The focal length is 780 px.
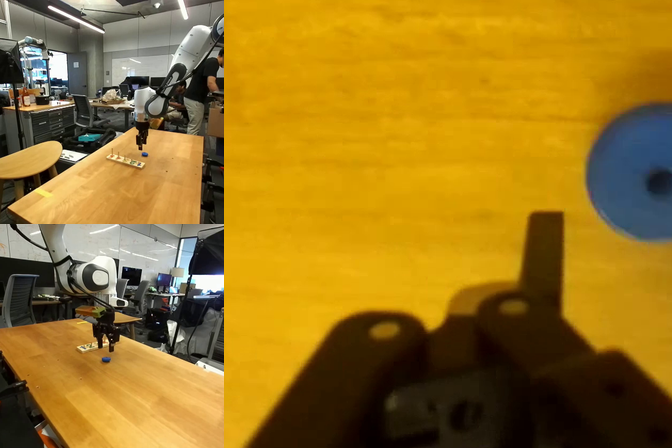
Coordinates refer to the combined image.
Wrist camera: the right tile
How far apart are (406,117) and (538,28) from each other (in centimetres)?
4.5

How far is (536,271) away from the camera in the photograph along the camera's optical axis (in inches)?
5.29

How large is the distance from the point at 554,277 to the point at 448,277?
105 mm

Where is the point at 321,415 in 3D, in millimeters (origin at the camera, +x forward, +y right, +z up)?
(101, -15, -23)

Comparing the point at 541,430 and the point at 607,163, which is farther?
the point at 607,163

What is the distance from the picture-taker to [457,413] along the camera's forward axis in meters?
0.117

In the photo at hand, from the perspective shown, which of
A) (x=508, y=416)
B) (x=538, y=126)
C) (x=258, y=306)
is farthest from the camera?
(x=258, y=306)

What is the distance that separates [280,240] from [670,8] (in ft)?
0.440

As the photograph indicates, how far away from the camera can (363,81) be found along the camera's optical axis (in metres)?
0.219

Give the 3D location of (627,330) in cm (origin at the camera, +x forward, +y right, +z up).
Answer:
(22.6, 5.2, -3.1)

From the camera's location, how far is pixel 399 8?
20.8 cm

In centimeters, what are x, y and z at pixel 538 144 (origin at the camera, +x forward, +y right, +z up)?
(21.1, 2.5, 2.2)

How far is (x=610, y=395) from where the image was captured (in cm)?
9.2

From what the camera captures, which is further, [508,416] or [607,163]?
[607,163]

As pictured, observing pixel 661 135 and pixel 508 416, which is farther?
pixel 661 135

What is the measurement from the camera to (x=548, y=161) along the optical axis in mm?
213

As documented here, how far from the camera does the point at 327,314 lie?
0.834 feet

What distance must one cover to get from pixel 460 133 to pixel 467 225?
0.028 m

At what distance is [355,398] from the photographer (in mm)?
103

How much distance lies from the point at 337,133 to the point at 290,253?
43 millimetres

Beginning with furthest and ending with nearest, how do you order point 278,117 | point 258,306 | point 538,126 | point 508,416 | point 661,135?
point 258,306
point 278,117
point 538,126
point 661,135
point 508,416

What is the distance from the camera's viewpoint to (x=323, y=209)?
9.42 inches
